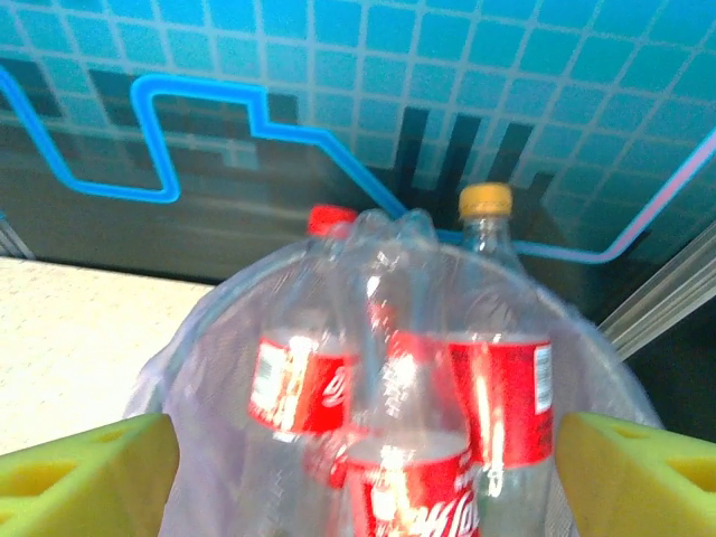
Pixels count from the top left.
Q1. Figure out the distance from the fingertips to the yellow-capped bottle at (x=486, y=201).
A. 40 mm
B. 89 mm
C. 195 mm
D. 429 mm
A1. C.

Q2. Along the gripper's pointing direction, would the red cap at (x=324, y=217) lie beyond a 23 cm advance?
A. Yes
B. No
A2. B.

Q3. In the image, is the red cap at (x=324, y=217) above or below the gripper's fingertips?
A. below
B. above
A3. B.

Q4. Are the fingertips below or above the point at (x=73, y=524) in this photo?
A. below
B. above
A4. B.

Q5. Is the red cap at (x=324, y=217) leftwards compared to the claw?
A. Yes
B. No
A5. A.

